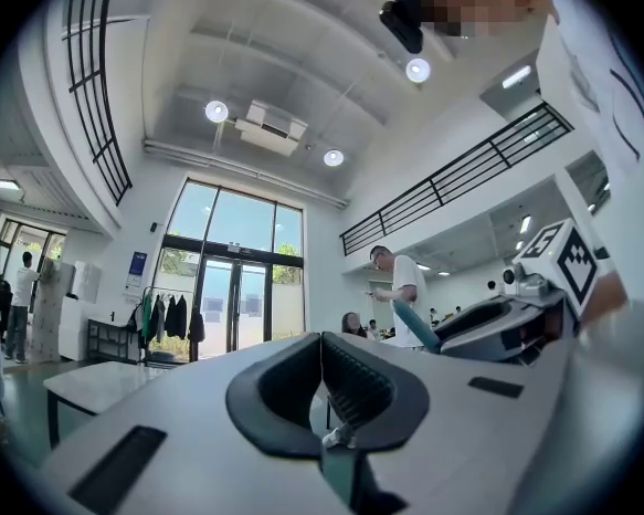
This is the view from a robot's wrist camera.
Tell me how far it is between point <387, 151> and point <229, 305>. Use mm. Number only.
5656
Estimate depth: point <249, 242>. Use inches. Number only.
157.2
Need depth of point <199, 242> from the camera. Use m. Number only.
3.261
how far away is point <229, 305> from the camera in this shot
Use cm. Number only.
330.7
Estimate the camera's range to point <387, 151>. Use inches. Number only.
160.4
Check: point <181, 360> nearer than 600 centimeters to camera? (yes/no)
Yes
